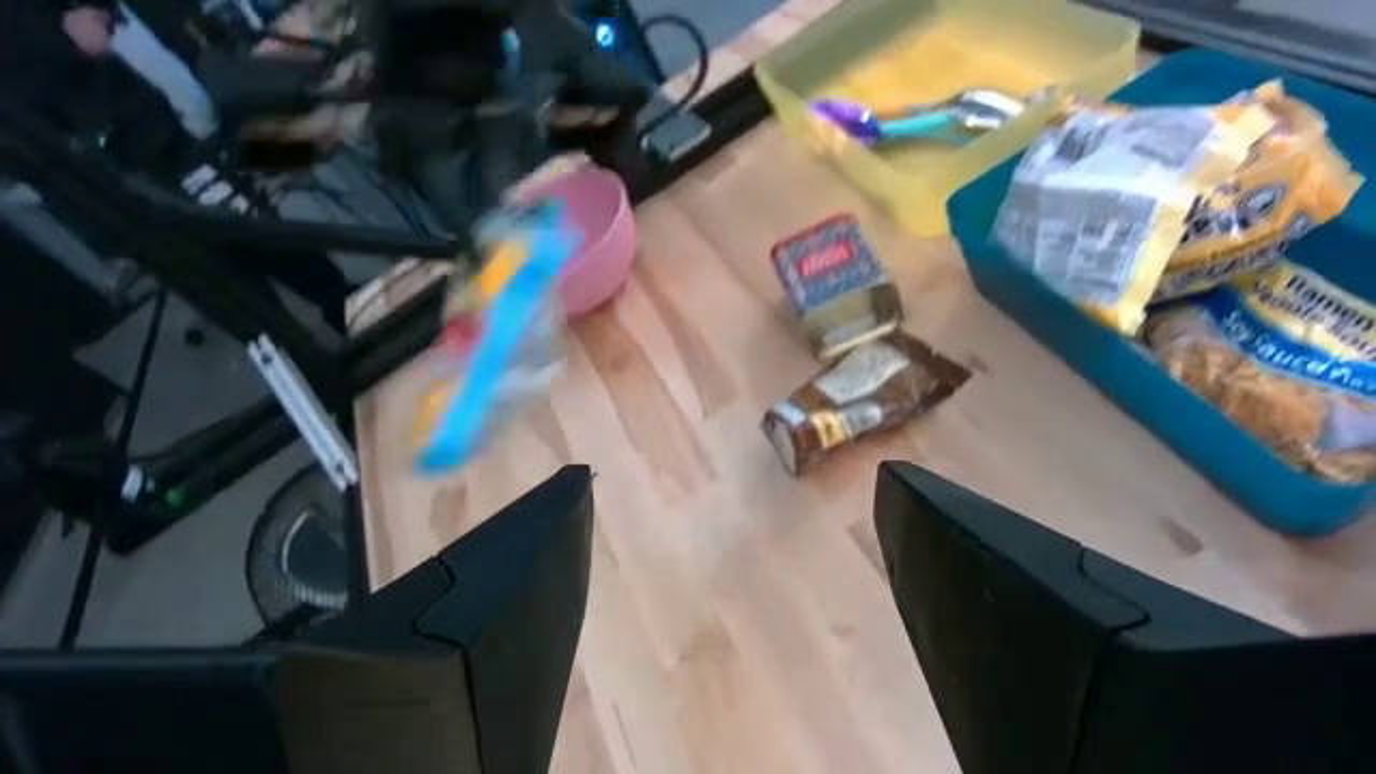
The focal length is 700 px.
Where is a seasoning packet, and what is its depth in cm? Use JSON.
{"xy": [891, 379], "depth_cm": 44.3}
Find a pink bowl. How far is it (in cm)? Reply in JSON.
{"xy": [590, 185], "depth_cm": 63.3}
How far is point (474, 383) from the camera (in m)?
0.268
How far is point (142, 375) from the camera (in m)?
3.062
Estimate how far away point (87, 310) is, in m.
3.301
